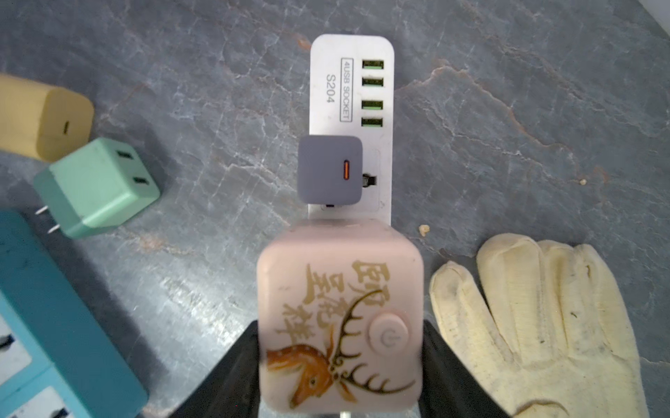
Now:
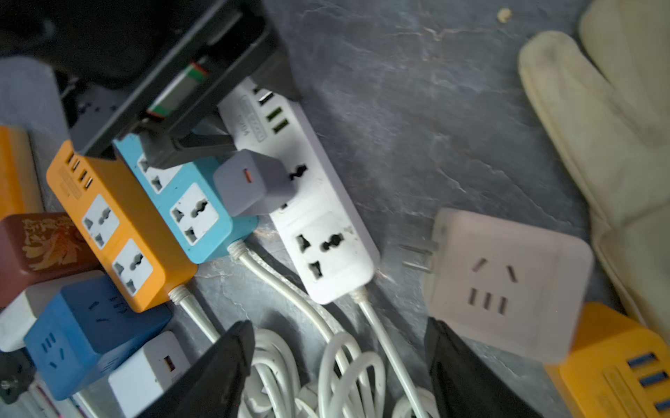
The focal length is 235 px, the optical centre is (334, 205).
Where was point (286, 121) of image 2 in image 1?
moved
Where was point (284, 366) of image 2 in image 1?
out of view
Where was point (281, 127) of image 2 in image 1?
moved
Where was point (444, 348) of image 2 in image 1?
on the gripper
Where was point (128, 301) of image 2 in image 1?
out of view
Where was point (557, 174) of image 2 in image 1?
hidden
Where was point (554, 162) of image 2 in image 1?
hidden
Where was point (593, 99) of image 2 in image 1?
[479, 328]
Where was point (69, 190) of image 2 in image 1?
out of view
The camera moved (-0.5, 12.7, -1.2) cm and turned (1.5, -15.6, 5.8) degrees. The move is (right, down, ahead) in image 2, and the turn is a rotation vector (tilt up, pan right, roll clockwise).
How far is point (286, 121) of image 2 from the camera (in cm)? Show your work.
Match in image 1: it moved, so can't triangulate
Estimated depth ≈ 16.0 cm
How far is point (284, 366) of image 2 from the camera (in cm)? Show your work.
Match in image 1: out of view, so can't triangulate
Estimated depth ≈ 18.0 cm
